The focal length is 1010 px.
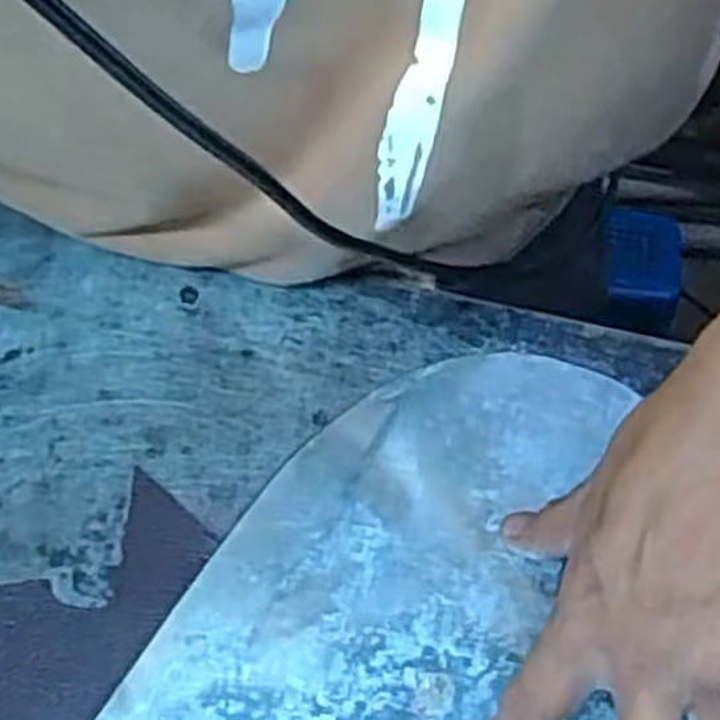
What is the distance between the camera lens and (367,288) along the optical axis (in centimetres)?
43.2

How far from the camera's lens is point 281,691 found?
0.35m

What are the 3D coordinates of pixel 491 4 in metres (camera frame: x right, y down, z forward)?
(0.035, -0.089, 0.277)

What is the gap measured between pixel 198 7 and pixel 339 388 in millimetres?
180

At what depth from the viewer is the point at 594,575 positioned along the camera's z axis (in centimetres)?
28.5

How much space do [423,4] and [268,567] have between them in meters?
0.20

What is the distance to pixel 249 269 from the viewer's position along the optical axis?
41.0 centimetres

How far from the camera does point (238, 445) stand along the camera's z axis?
39.9 cm

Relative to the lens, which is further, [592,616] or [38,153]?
[38,153]

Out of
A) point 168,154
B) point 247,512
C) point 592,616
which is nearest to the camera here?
point 592,616

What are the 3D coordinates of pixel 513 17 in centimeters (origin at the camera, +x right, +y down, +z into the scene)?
(4.1, -8.6, 27.6)

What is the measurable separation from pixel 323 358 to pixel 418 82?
0.14 metres

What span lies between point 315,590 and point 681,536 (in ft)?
0.49

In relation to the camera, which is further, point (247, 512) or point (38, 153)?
point (247, 512)

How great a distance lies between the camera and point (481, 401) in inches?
15.84

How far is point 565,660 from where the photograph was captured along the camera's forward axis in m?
0.30

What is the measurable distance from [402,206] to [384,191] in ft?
0.04

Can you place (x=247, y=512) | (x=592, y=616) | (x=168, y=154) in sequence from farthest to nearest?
(x=247, y=512) > (x=168, y=154) > (x=592, y=616)

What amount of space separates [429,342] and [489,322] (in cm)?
2.7

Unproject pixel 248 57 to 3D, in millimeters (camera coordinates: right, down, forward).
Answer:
(-28, -76, 282)

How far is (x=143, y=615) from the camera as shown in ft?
1.19

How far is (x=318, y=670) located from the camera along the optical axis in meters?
0.35
